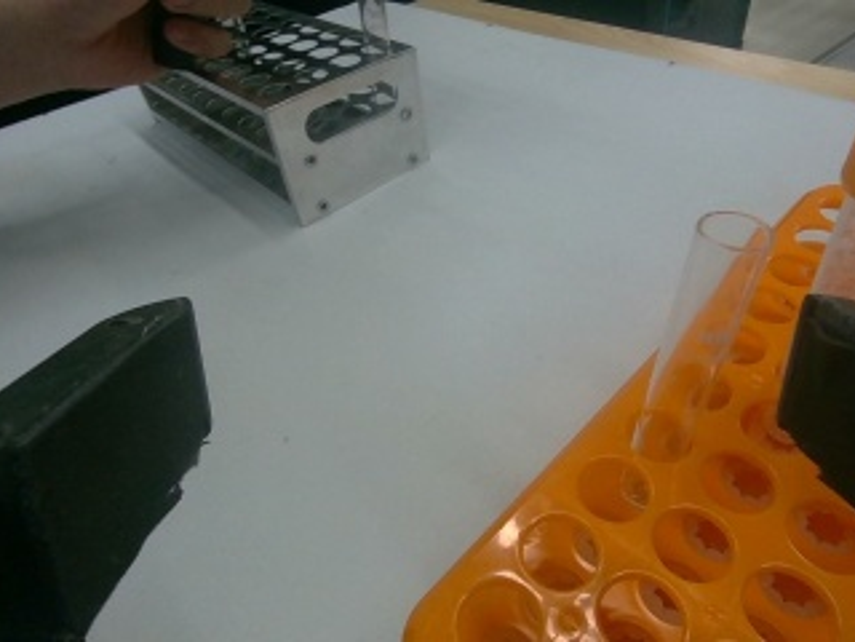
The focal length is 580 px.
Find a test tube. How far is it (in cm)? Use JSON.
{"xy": [728, 252], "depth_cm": 11.6}
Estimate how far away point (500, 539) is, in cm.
14.4
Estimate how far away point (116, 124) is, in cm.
48.5
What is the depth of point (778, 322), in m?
0.187
